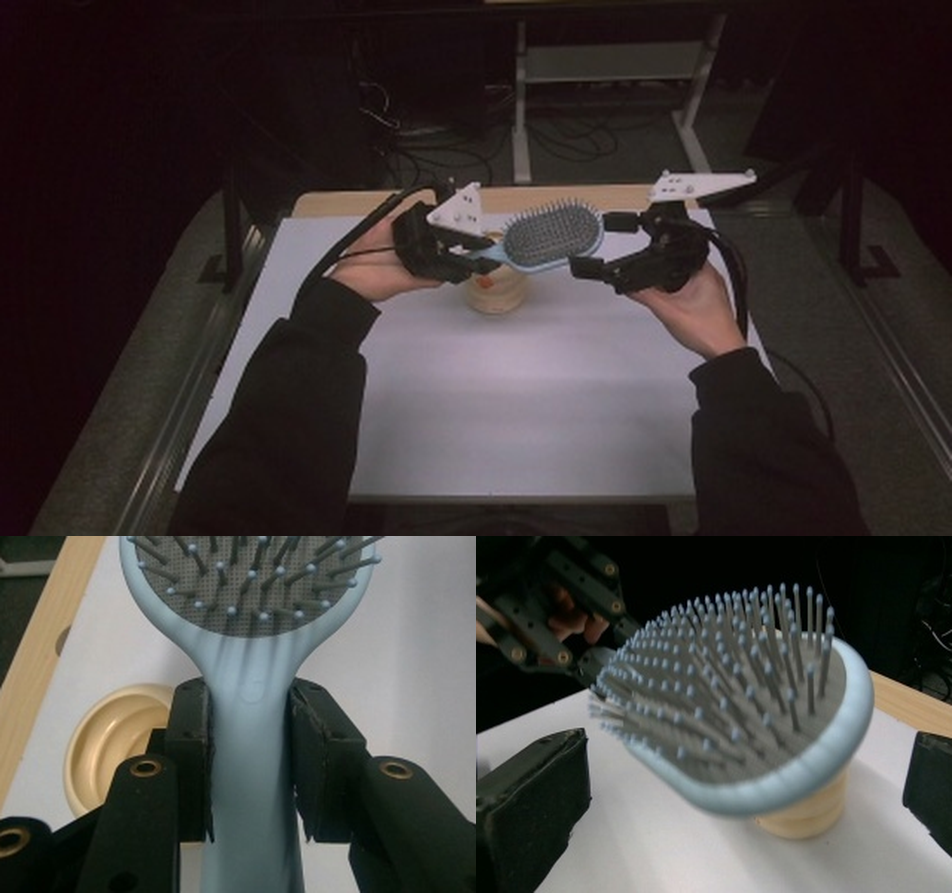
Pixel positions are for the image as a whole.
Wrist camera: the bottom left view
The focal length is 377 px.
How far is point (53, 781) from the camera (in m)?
0.360
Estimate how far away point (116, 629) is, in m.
0.414
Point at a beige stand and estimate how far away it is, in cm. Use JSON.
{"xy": [108, 737], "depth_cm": 26.9}
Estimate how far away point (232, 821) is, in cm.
7.8
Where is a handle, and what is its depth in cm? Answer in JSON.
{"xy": [251, 737], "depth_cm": 8.1}
